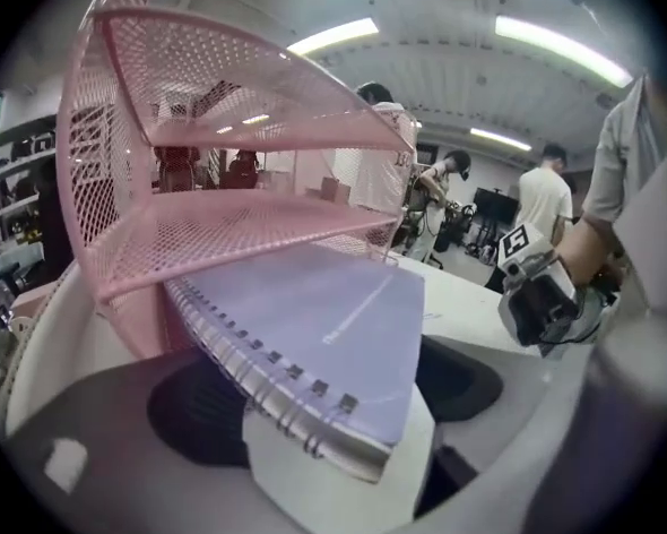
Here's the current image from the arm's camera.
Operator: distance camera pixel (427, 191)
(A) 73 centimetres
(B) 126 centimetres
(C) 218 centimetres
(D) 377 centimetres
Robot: B
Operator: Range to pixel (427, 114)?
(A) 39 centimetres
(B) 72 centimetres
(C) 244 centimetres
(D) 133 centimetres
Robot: C
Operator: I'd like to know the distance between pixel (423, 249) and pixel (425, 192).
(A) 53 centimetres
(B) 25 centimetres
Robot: A
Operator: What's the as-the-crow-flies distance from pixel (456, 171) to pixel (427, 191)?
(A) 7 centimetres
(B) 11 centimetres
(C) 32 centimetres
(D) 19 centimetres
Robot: C
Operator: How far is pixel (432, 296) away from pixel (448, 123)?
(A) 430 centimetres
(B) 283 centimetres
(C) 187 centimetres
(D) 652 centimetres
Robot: A
